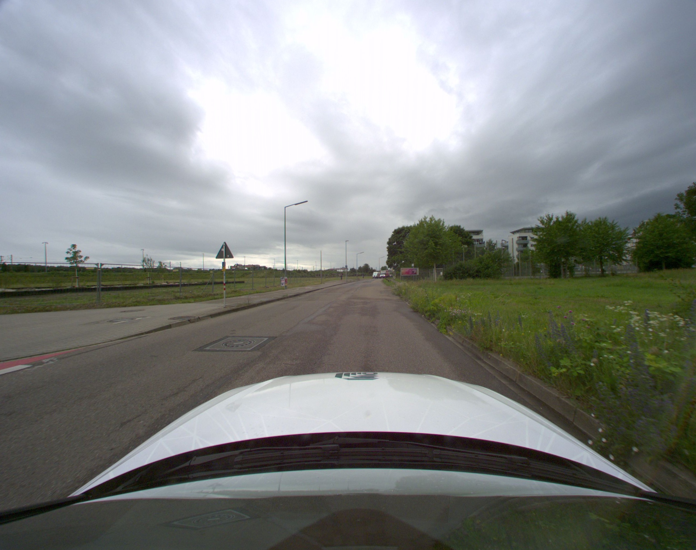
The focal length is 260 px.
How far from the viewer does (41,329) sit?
22.7 ft

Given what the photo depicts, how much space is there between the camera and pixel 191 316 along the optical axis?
8.72 meters

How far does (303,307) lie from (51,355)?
7.84 m

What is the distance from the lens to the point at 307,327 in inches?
288

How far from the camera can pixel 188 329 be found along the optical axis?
7119 mm

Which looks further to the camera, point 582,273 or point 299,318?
point 582,273

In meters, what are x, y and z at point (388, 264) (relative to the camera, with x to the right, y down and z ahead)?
(10.35, -2.52, 75.23)

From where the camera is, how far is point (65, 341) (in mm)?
5727

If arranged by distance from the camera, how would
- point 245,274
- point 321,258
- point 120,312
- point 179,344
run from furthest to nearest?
point 321,258
point 245,274
point 120,312
point 179,344

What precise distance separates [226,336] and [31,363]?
306cm

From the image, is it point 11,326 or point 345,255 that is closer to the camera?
point 11,326

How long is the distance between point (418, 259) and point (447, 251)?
3841 mm

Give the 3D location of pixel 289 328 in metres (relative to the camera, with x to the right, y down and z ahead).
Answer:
(-1.74, 1.50, 7.19)

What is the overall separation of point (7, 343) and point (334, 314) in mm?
7801

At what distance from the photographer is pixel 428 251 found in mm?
26715

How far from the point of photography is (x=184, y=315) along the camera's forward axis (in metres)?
8.90

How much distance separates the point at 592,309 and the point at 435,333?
18.1 feet

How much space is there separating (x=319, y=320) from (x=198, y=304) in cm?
761

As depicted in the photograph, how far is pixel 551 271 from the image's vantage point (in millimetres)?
40795

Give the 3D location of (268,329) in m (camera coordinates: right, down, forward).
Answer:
(-2.30, 1.50, 7.07)

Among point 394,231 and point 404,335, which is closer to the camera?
point 404,335

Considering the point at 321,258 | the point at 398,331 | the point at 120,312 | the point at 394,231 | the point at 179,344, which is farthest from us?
the point at 394,231

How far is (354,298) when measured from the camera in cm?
1587
